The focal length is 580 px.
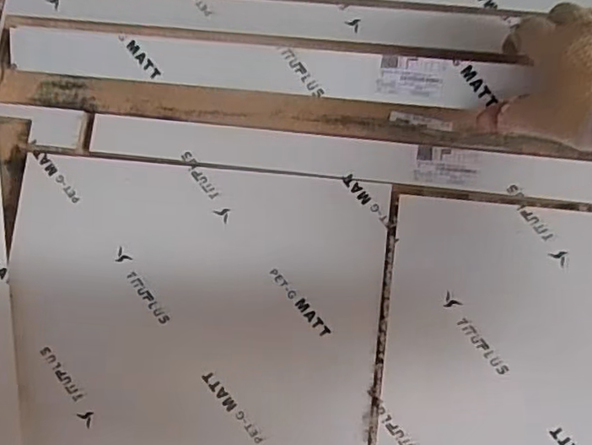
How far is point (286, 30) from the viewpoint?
0.573 meters

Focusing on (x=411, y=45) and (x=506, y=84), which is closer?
(x=506, y=84)

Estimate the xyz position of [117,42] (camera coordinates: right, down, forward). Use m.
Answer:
(-0.167, -0.164, 0.548)

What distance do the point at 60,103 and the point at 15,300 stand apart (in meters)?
0.207

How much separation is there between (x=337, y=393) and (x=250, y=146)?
241 mm

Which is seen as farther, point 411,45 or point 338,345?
point 411,45

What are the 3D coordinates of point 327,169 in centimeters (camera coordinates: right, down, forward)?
(2.8, -4.7, 54.4)

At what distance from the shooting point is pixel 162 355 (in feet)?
1.680

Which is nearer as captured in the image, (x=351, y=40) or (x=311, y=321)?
(x=311, y=321)

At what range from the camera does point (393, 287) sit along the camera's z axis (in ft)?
1.689

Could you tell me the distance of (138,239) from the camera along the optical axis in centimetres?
53.9

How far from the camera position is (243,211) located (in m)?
0.538

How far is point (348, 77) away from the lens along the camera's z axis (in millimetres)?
522

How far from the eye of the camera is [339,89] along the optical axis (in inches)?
20.72

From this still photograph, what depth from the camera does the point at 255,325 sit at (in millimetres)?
515

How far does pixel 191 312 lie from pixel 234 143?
0.537ft

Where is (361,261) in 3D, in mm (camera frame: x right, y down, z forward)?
(58, 36, 523)

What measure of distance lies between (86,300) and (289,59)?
0.929 ft

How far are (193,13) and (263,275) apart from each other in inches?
10.59

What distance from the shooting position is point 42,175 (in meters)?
0.552

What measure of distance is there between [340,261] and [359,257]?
18 mm
